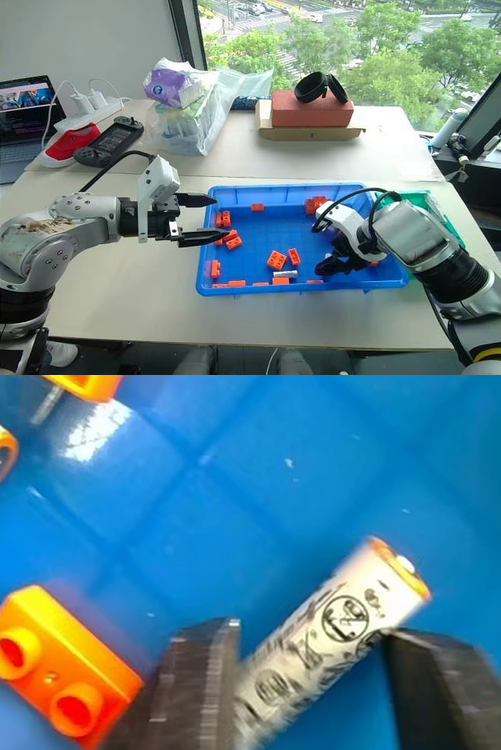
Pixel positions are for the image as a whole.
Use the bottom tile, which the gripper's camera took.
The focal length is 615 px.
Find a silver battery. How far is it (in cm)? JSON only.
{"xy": [323, 642], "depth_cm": 11.3}
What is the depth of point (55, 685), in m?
0.121
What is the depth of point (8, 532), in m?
0.125
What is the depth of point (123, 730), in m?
0.078
